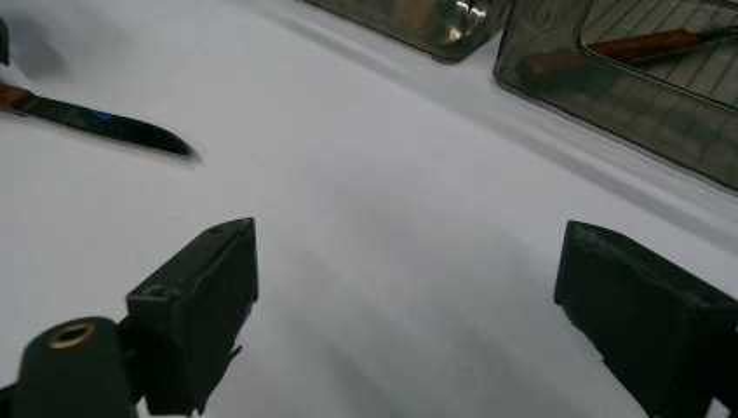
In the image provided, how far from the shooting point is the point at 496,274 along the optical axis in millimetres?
134

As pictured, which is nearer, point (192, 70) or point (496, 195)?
point (496, 195)

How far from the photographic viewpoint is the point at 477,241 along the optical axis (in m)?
0.142

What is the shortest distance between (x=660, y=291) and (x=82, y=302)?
0.549ft

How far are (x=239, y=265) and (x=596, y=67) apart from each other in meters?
0.163

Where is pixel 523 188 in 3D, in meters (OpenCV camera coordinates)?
(0.064, -0.008, 0.156)

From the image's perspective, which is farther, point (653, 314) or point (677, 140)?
point (677, 140)

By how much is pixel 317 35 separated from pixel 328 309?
17.6cm

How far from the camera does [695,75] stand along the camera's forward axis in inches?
7.62

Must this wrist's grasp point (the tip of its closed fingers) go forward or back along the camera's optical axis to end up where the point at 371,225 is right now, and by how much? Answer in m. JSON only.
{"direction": "forward", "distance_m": 0.035}

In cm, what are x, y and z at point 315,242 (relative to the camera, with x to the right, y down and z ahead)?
(-2.0, 1.3, 14.4)

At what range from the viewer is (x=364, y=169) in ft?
0.542

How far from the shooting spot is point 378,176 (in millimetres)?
163

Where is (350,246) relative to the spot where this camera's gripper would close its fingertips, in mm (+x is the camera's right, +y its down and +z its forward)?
(-16, 8, 30)

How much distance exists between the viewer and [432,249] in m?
0.140

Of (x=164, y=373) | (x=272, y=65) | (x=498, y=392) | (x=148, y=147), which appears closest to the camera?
(x=164, y=373)

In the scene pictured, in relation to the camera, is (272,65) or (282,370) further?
(272,65)

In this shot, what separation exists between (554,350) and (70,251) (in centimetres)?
17.9

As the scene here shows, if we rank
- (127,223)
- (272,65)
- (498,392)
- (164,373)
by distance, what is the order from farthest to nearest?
1. (272,65)
2. (127,223)
3. (498,392)
4. (164,373)

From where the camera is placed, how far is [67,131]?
0.619 feet

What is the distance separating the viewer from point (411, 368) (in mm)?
116

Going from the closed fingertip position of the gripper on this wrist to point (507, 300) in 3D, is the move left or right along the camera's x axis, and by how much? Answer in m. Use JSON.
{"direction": "right", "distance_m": 0.038}

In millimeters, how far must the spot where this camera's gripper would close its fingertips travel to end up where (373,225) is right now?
36

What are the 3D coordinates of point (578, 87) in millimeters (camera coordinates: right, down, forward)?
(94, -54, 169)

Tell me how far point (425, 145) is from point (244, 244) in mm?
110

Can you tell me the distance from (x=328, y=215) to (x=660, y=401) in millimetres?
114

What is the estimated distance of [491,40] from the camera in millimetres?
221
